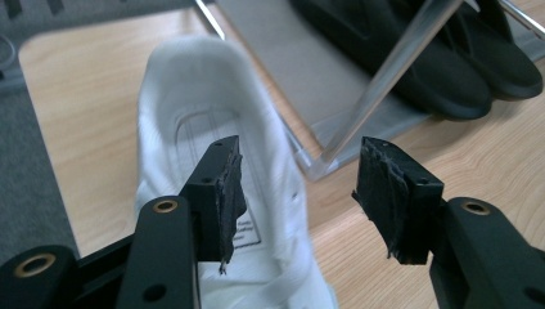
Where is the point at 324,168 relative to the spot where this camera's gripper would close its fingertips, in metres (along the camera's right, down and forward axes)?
(0.029, 0.008, 0.099)

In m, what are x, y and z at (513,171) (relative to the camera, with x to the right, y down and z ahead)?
(0.247, 0.018, 0.283)

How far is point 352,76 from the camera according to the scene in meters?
0.29

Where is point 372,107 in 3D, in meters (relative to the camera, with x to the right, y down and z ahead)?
(0.053, -0.025, 0.149)

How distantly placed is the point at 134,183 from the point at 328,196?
0.15 meters

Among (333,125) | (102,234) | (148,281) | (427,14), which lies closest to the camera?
(148,281)

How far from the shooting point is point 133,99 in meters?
0.23

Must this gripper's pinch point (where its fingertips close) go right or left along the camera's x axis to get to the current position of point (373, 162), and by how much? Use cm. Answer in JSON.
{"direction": "right", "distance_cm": 2.5}

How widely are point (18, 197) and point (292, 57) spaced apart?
3.103ft

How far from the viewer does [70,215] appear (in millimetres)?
182

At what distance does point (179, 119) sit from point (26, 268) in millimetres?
167

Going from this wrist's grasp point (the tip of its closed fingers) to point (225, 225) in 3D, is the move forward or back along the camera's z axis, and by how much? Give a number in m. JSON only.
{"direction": "back", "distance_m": 0.030}

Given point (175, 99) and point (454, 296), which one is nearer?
point (454, 296)

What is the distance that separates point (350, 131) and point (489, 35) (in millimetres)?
294

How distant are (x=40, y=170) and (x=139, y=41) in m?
0.85

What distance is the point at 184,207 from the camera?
2.76 inches

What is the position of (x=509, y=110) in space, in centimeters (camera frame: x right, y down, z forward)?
(28.2, -5.3, 32.9)

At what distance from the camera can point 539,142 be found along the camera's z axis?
1.026 feet

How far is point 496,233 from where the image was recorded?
6.0 cm

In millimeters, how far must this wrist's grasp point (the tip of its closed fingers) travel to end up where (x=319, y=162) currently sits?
99

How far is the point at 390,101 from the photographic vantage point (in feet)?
0.93

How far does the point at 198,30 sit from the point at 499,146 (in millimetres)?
339

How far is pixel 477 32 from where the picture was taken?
328 mm

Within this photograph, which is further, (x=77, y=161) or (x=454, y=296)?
(x=77, y=161)

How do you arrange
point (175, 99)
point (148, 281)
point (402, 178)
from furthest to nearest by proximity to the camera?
point (175, 99) > point (402, 178) > point (148, 281)

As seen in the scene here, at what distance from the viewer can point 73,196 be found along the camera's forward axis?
0.617 feet

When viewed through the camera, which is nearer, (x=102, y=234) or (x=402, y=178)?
(x=402, y=178)
